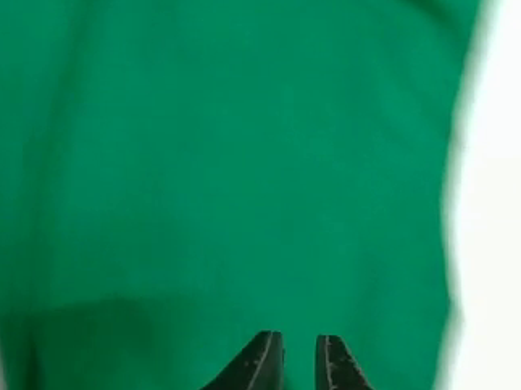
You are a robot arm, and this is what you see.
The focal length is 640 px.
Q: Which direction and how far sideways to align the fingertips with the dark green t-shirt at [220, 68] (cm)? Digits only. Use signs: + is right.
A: -2.8
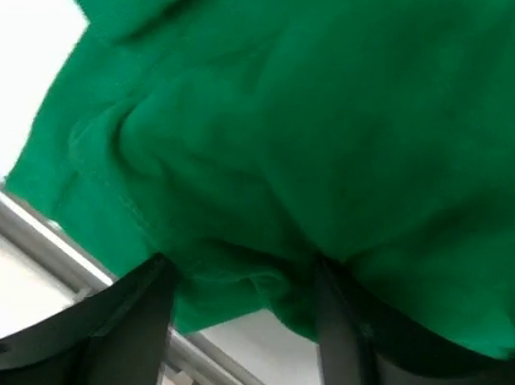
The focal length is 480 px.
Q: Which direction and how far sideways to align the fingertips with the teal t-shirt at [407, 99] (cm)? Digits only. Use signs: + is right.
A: +3.9
